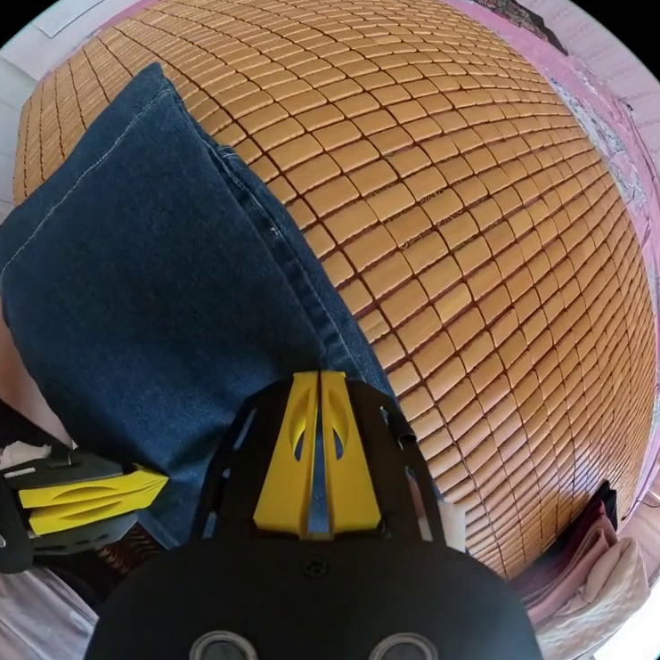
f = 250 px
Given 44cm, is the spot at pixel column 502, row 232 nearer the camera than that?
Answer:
yep
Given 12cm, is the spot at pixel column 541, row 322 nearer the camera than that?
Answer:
nope
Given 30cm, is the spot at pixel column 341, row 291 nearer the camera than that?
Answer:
yep
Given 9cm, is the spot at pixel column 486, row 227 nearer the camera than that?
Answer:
nope
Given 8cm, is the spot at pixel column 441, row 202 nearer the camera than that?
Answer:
nope
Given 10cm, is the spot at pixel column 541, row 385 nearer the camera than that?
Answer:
nope
